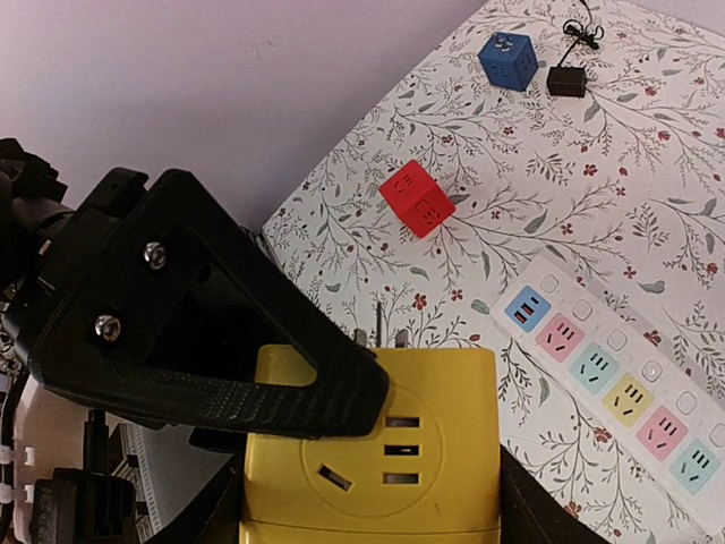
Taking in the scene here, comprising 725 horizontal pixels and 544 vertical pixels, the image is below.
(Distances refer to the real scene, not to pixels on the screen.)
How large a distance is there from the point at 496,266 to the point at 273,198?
478 mm

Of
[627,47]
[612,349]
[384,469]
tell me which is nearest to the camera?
[384,469]

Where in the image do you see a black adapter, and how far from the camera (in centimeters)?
(565, 81), 40.3 centimeters

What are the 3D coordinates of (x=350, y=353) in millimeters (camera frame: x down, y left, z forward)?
(18, 3, 83)

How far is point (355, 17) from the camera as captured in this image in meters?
0.573

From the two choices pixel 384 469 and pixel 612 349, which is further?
pixel 612 349

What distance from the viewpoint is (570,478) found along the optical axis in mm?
273

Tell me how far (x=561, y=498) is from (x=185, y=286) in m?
0.345

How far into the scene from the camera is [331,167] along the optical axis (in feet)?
2.103

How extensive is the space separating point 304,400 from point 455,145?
1.598 ft

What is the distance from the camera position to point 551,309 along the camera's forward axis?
12.59 inches

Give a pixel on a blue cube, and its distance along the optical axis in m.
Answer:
(506, 58), 0.430 m

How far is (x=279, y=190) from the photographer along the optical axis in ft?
2.378

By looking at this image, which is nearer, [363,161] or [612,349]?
[612,349]

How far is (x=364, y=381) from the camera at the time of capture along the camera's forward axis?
0.080 metres

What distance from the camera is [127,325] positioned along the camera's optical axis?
0.270 feet

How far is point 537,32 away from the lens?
1.618 ft

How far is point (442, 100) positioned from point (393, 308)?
0.333 metres

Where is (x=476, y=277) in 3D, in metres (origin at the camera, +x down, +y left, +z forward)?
(0.008, -0.122, 0.411)
